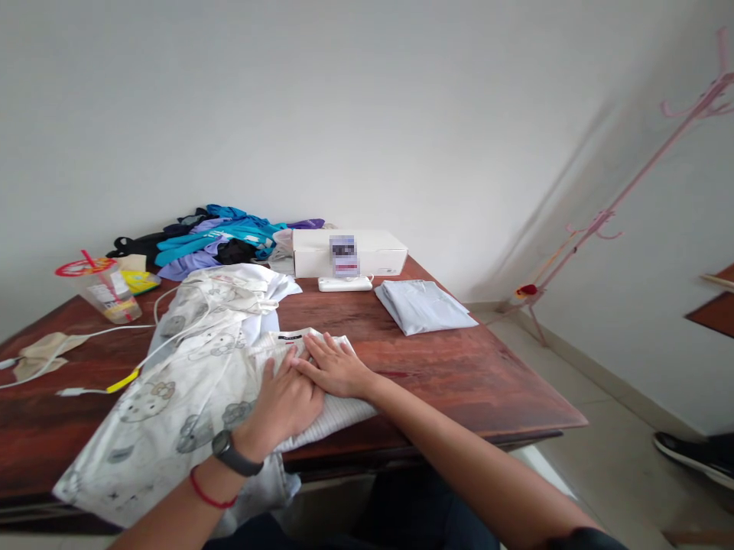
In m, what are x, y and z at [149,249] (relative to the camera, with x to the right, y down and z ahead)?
(-0.677, -0.106, 0.642)

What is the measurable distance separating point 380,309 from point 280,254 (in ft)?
1.453

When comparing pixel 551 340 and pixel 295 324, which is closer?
pixel 295 324

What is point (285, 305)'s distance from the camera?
0.583 metres

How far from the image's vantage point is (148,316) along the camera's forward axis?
0.490 metres

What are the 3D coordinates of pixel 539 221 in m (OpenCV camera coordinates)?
(0.892, -0.377, 1.382)

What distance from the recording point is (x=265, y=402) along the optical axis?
314mm

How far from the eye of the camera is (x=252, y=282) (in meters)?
0.572

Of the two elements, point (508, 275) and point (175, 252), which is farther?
point (508, 275)

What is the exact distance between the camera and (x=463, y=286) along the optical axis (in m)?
1.672

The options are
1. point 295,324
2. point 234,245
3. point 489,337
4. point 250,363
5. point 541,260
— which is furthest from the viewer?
point 541,260

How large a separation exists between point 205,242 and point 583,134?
1544 mm

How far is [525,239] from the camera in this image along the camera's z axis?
146.9 centimetres

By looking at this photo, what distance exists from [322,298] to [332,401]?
330 millimetres

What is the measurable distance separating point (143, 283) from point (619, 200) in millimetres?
1797

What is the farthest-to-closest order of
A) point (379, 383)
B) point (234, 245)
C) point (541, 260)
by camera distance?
1. point (541, 260)
2. point (234, 245)
3. point (379, 383)

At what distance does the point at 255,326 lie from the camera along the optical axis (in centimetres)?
47.7

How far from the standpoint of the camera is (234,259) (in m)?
0.696

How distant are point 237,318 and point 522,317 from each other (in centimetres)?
172.5

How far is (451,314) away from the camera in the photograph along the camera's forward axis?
581 mm

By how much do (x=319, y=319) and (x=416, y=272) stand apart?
1.389 feet

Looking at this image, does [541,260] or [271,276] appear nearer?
[271,276]

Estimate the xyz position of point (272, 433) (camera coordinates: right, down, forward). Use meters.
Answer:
(-0.116, 0.256, 0.279)
